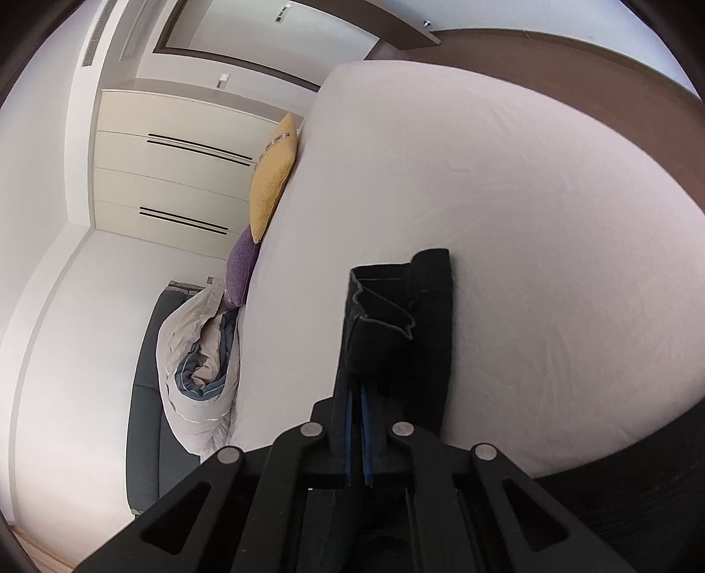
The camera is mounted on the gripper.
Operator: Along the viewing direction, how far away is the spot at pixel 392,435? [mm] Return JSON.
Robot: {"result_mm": 74}
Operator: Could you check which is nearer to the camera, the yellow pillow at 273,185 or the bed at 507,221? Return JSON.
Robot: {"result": "bed"}
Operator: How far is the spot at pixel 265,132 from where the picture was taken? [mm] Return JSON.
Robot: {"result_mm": 1965}
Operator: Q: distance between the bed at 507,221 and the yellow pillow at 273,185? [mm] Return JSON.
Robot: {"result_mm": 966}
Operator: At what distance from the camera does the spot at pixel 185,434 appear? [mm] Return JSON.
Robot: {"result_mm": 846}
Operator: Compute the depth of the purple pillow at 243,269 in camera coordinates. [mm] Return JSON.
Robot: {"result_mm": 1123}
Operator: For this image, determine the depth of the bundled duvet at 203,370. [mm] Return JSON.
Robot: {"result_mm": 937}
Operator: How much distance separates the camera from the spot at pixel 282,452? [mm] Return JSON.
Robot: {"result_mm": 67}
